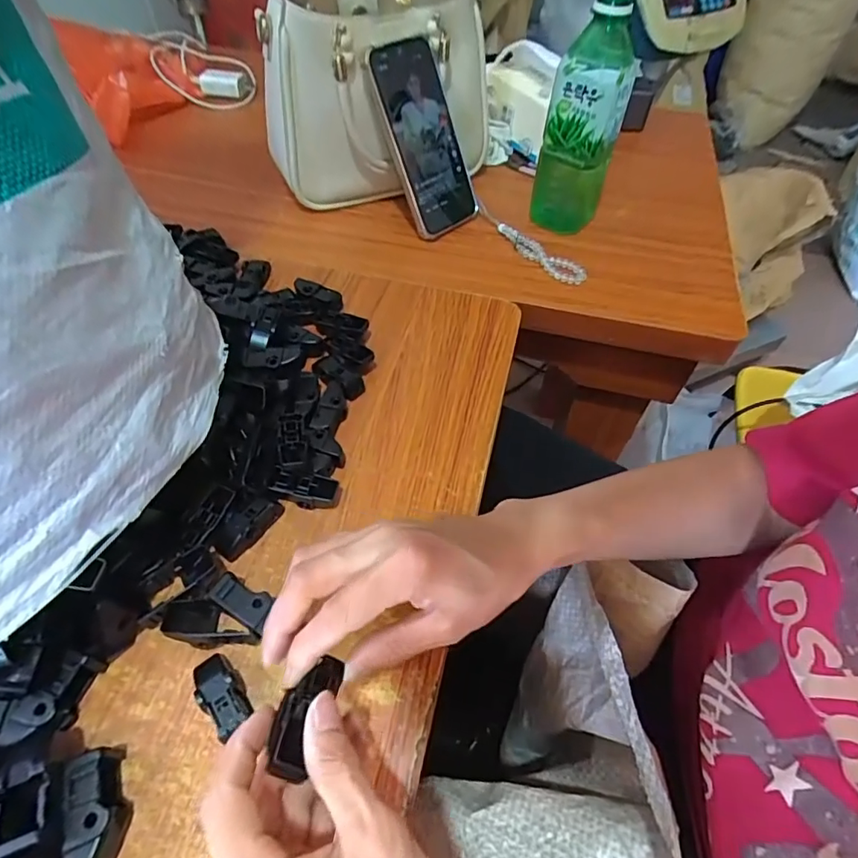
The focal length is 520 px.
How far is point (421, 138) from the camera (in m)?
0.511
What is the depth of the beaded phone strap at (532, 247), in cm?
52.9
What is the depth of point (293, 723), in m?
0.217
